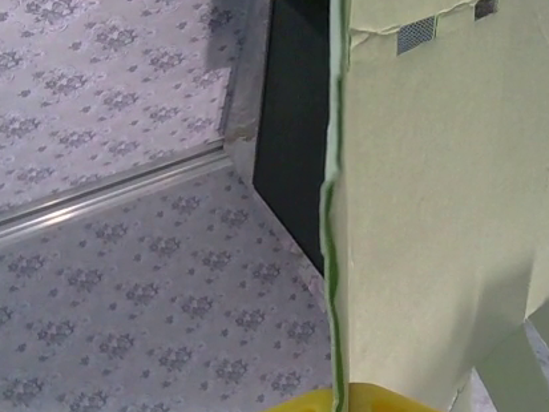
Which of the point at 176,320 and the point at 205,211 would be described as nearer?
the point at 176,320

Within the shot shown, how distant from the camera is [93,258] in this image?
85.8 cm

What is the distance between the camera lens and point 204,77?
79.4cm

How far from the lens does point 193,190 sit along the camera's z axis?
0.949 metres

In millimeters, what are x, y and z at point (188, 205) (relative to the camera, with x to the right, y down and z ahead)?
(-148, -1, 933)

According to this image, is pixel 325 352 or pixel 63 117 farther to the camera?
pixel 325 352

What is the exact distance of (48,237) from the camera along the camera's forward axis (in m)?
0.860

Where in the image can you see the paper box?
(508, 164)

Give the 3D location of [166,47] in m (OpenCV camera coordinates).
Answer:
(-0.138, -0.207, 0.700)

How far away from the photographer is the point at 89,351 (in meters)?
0.790

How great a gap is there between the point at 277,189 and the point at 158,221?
1.089 feet

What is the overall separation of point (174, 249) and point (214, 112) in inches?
9.35

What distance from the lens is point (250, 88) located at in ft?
2.557

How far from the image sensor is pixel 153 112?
806 millimetres

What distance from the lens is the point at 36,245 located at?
0.850m

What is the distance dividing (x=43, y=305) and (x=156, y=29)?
43.9cm

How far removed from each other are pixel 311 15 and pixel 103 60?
1.045ft

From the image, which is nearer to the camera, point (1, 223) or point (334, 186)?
point (334, 186)
